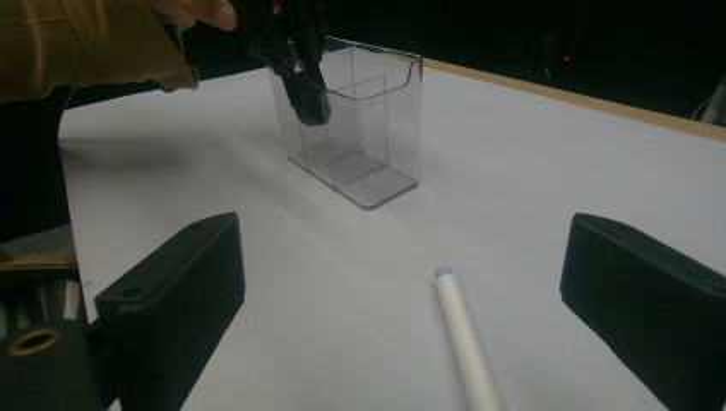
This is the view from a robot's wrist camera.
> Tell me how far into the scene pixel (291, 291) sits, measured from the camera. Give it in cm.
21.6
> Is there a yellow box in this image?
Nope
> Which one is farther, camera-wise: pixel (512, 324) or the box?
box
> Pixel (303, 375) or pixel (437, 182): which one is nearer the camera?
pixel (303, 375)
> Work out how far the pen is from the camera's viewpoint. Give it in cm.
17.3
